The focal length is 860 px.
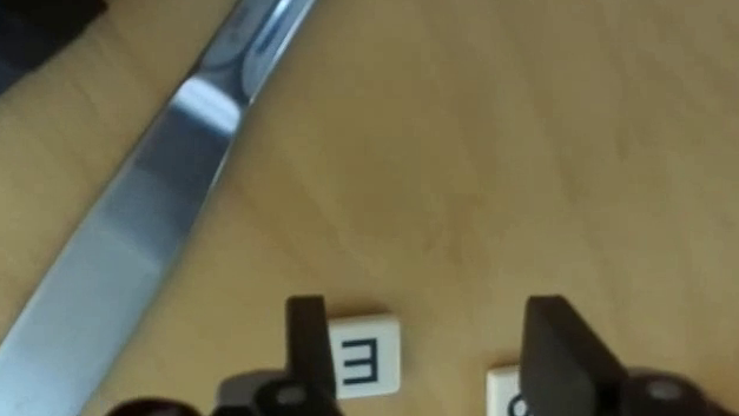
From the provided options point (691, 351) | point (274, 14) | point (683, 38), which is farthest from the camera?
point (691, 351)

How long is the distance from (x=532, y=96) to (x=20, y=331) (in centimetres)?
11.6

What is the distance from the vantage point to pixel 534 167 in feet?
0.610

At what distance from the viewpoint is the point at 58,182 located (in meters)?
0.169

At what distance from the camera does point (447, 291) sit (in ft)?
0.629

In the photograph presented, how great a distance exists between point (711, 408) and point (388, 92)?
8.3 centimetres

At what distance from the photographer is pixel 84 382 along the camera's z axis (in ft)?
0.588

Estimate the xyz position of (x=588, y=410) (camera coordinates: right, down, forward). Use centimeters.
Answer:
(3.4, 3.2, 13.8)

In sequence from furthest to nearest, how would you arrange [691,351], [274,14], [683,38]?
[691,351] > [683,38] > [274,14]

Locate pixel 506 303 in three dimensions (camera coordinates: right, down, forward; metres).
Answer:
(0.030, 0.021, 0.195)

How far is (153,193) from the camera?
17.0cm

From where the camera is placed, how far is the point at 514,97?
18.0 cm

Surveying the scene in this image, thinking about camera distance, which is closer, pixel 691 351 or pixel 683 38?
pixel 683 38

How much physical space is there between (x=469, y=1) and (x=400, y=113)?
25 millimetres

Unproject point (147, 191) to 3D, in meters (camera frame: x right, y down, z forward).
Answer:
(-0.044, -0.003, 0.169)

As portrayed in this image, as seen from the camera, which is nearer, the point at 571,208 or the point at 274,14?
the point at 274,14

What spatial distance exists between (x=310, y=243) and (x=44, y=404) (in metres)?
0.068

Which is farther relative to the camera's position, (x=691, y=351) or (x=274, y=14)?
(x=691, y=351)

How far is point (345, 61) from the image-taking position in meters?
0.172

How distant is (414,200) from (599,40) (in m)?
0.048

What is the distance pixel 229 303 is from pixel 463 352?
5.4 centimetres

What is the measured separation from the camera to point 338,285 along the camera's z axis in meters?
0.187

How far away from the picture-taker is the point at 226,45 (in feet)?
0.534
